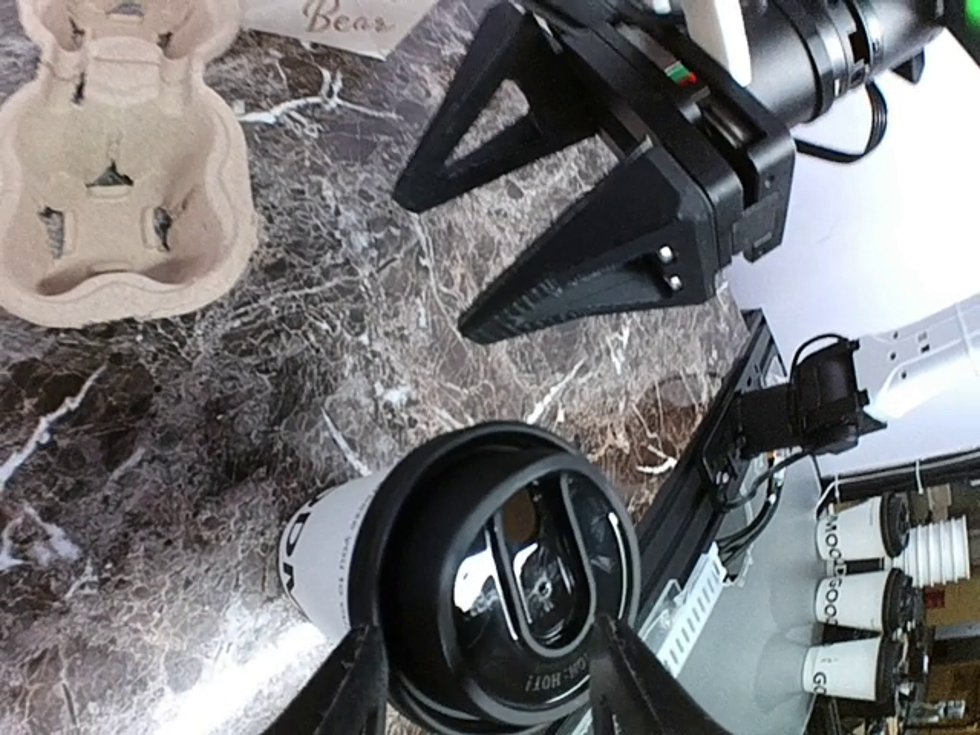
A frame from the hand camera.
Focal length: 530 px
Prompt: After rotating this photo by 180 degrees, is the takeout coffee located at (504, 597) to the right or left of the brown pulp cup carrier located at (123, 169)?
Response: left

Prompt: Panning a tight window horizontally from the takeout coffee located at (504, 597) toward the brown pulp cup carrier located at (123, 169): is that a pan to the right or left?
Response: left

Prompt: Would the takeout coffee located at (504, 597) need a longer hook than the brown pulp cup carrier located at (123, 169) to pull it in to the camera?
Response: no

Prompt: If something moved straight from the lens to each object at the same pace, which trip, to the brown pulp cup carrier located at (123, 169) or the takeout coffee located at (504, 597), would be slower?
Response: the brown pulp cup carrier

